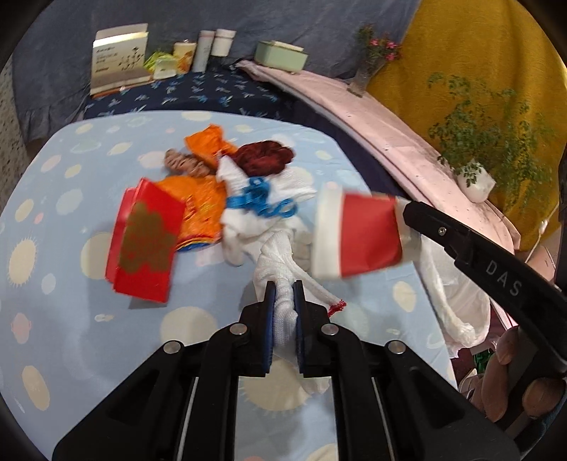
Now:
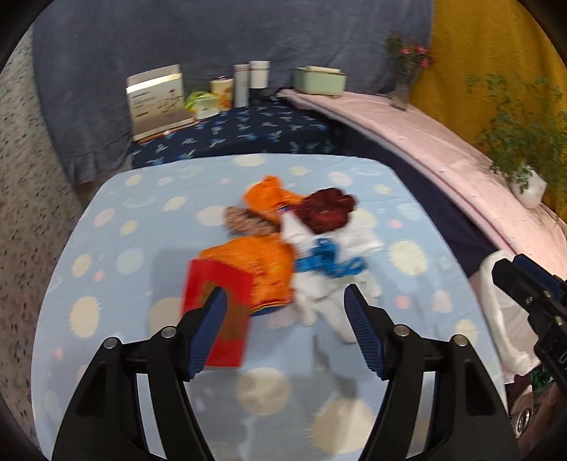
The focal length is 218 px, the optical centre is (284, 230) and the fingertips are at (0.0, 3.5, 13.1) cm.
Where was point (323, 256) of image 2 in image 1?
[254, 193]
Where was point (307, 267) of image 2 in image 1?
[238, 204]
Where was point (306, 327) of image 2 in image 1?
[234, 267]
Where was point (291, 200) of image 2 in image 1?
[231, 149]
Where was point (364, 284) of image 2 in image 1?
[294, 231]
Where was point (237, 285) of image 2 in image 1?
[166, 210]
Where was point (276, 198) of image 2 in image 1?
[216, 146]
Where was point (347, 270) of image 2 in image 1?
[277, 211]
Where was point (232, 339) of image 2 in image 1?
[158, 271]
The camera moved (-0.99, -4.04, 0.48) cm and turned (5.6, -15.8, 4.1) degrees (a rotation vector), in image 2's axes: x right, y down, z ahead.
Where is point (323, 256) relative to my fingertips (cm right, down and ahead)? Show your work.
Same point in image 1: (254, 193)
Lens distortion: small
Corrected for the turn = (254, 193) rotated by (-5.6, 15.8, -4.1) degrees = (313, 215)
Parallax in y = 215 − 256 = -41 px
Pixels from centre = 215 − 230 = -15 px
Depth = (focal length × move down − pixels from centre × move ahead) / parallax = (218 × (-4.04) − (-15) × 0.48) / (-41) = (-880.72 − (-7.2)) / (-41) = -873.52 / (-41) = 21.3 cm
Right of the camera = (x − centre x) × depth / focal length = (323 − 284) × 21.3 / 218 = 3.8 cm
Down from the camera = (y − centre y) × depth / focal length = (256 − 230) × 21.3 / 218 = 2.5 cm
From the fingertips = (right, down, depth) − fingertips = (3.8, 2.5, 21.3) − (0.0, 3.5, 13.1) = (3.8, -1.0, 8.2) cm
Between the fingers? no
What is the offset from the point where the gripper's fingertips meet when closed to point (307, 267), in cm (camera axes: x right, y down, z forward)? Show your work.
Same point in image 1: (238, 204)
Lens distortion: small
Corrected for the turn = (238, 204) rotated by (-5.6, 15.8, -4.1) degrees = (298, 227)
Parallax in y = 227 − 267 = -40 px
Pixels from centre = 227 − 230 = -3 px
Depth = (focal length × move down − pixels from centre × move ahead) / parallax = (218 × (-4.04) − (-3) × 0.48) / (-40) = (-880.72 − (-1.44)) / (-40) = -879.28 / (-40) = 22.0 cm
Right of the camera = (x − centre x) × depth / focal length = (307 − 284) × 22.0 / 218 = 2.3 cm
Down from the camera = (y − centre y) × depth / focal length = (267 − 230) × 22.0 / 218 = 3.7 cm
From the fingertips = (right, down, depth) − fingertips = (2.3, 3.7, 22.0) − (0.0, 3.5, 13.1) = (2.3, 0.2, 8.9) cm
Between the fingers? no
